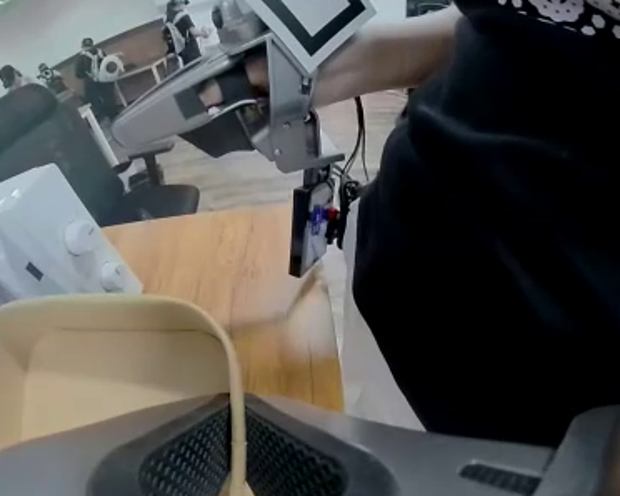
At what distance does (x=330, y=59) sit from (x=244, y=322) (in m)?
0.311

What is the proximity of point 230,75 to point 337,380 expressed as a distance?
322 millimetres

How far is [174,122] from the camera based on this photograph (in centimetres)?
14.4

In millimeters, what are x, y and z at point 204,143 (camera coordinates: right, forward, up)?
(-90, 209, 97)

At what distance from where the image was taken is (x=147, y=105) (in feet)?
0.433

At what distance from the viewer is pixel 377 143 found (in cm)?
224.1

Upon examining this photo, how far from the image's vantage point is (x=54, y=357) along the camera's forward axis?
0.103m

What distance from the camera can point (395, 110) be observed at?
2767 mm

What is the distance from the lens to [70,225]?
19.2 cm

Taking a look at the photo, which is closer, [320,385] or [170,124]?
[170,124]

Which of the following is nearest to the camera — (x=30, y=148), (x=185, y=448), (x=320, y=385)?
(x=185, y=448)

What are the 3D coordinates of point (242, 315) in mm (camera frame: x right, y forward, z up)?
(-94, 343, -97)

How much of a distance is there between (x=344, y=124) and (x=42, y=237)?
8.997 feet

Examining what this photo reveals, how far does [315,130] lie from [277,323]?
24.6 centimetres

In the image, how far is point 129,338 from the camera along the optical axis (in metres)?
0.120

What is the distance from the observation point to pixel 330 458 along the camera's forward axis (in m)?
0.061

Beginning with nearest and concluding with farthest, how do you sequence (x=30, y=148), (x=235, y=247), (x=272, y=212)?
(x=235, y=247) → (x=272, y=212) → (x=30, y=148)

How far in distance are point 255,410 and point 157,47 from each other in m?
5.165

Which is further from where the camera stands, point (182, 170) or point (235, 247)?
point (182, 170)

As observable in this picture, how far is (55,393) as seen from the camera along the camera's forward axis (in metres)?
0.095

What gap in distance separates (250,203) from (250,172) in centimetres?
39.1

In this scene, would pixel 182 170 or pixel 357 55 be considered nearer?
pixel 357 55

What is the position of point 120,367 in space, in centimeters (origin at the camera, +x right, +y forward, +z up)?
(-11.2, 11.4, -7.3)
